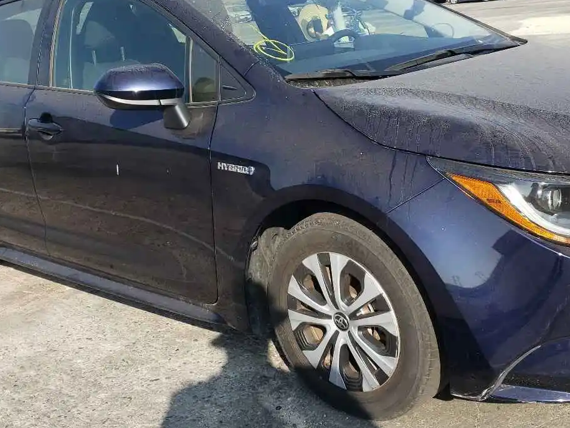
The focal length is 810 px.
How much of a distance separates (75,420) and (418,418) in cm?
128

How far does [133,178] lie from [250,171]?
0.66 m

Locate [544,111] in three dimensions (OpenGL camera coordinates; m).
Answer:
(0.86, 0.34, -2.62)

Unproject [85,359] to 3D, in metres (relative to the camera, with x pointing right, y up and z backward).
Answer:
(-0.87, -0.63, -3.66)

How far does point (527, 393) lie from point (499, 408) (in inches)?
18.4

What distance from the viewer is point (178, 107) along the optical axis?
313 centimetres

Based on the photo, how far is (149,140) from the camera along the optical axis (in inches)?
129

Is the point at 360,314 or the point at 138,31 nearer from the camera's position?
the point at 360,314

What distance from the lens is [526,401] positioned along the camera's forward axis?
2.46m

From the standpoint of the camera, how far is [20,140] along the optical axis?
3.89m

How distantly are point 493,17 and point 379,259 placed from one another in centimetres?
2765

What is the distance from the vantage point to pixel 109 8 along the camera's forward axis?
3610 mm

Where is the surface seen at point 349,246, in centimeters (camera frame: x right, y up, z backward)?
(21, -10, -266)

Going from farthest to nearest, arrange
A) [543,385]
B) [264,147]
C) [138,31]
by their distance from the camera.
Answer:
[138,31], [264,147], [543,385]

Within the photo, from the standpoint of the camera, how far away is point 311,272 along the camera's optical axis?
2.85 m

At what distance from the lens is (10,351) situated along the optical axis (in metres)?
3.82

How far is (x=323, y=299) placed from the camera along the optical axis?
2860 millimetres

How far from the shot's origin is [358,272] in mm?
2696

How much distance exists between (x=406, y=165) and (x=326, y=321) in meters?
0.68

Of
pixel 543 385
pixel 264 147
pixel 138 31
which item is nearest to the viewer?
pixel 543 385

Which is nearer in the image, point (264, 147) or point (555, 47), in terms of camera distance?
point (264, 147)

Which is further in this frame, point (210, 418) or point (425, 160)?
point (210, 418)

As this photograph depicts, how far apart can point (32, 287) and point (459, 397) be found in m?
2.81
